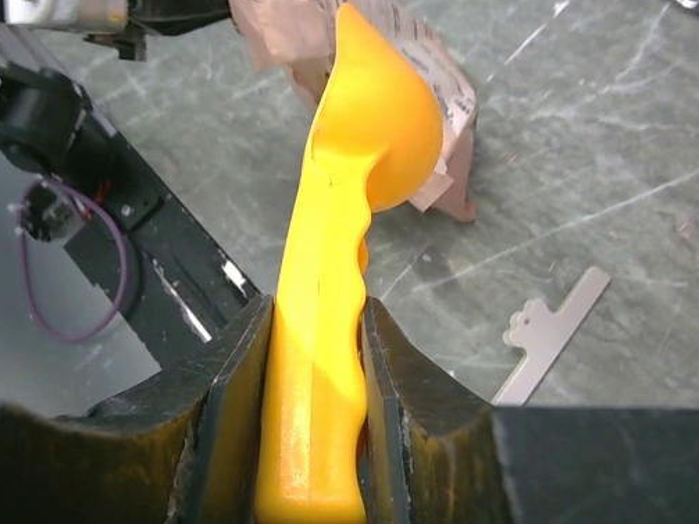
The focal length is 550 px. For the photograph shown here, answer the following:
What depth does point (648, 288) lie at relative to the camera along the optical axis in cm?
46.2

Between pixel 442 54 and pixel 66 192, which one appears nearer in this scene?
pixel 442 54

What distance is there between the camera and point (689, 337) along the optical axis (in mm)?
447

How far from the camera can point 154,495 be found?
5.5 centimetres

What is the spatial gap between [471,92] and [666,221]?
0.671 feet

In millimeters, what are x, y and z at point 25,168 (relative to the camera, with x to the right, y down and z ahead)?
(-319, -92, 523)

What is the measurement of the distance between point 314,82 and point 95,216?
1.130 feet

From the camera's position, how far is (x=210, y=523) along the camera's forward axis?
0.236ft

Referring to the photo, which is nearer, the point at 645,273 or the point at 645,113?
the point at 645,273

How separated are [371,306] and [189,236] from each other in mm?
464

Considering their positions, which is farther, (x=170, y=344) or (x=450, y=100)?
(x=170, y=344)

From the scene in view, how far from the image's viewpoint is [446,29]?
0.565 m

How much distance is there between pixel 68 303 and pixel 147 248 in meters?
0.102

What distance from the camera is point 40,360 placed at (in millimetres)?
555

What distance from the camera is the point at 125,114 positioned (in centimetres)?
62.2

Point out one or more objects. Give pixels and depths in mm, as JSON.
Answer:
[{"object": "yellow scoop", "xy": [348, 227], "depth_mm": 149}]

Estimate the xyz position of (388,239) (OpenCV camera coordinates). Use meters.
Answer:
(0.037, -0.021, 0.519)

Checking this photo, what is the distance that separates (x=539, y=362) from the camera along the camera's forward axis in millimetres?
457
